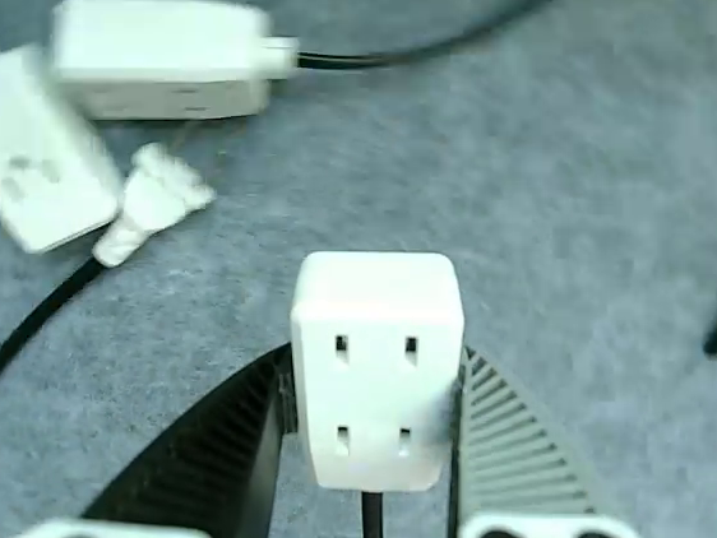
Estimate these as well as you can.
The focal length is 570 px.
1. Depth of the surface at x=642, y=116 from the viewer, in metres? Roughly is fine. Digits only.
0.17
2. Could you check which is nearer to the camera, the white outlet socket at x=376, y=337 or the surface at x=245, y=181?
white outlet socket at x=376, y=337
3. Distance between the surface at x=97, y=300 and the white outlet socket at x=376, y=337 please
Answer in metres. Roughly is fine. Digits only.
0.12
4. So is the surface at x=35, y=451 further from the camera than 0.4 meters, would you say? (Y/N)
N.
